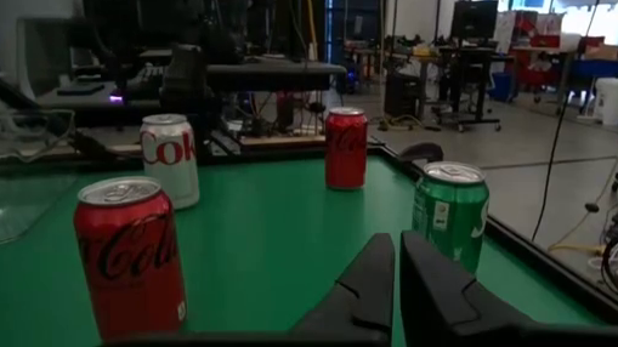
Q1. Which has the larger depth value, the green can at (453, 192) or the red can at (345, 124)?
A1. The red can

Q2. How wide is the red can at (345, 124) from the gripper's point of view?
A2. 2.3 inches

Q3. What's the physical length of the red can at (345, 124)?
A3. 4.8 inches

